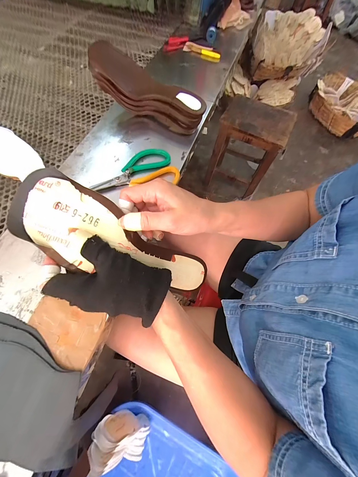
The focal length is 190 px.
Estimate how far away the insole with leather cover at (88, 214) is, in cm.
22.9
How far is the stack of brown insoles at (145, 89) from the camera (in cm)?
41.8
